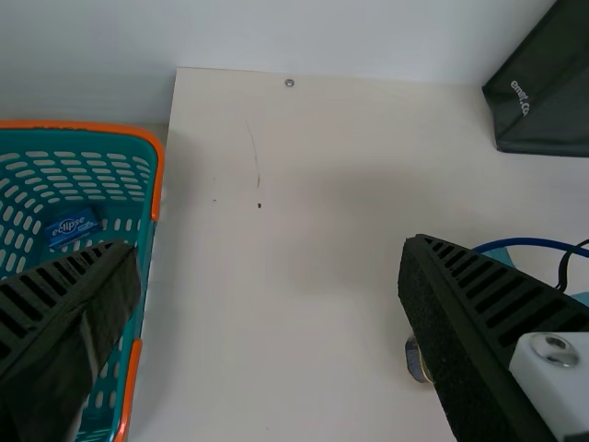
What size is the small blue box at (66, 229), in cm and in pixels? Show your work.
Physical size ≈ 7.9 cm
Edges: (46, 238), (96, 217)
Size in pixels = sqrt((96 - 46)^2 + (238 - 217)^2) = 54 px
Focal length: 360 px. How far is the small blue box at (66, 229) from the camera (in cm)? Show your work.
Distance from the camera = focal length * physical size / size in pixels = 360 * 7.9 / 54 = 52.7 cm
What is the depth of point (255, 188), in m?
0.480
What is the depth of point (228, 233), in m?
0.452
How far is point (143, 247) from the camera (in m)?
0.386
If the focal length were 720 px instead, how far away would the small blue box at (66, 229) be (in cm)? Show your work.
Distance from the camera = focal length * physical size / size in pixels = 720 * 7.9 / 54 = 105.3 cm
